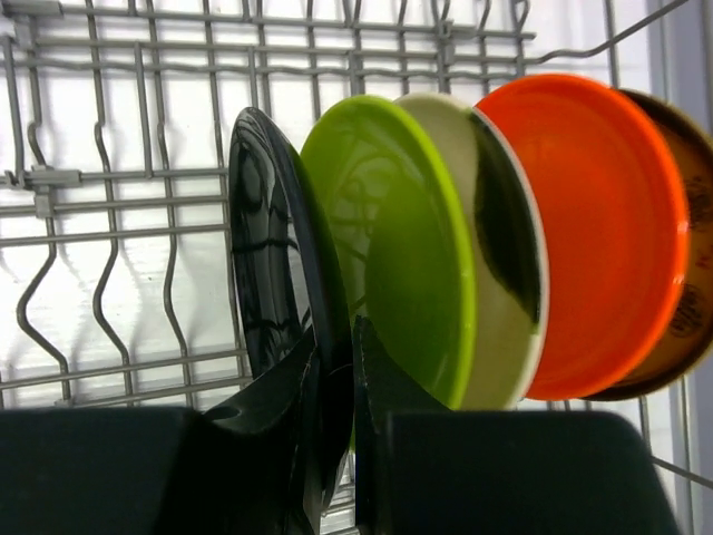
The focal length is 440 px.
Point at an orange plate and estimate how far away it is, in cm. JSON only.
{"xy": [595, 156], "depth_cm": 18.2}
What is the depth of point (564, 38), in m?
0.31
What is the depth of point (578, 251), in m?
0.19
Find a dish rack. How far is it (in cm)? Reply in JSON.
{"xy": [127, 91], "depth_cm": 23.0}
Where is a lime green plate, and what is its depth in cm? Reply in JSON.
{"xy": [377, 172], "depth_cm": 16.5}
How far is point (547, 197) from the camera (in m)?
0.20
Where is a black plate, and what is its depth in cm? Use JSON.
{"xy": [271, 192], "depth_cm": 18.0}
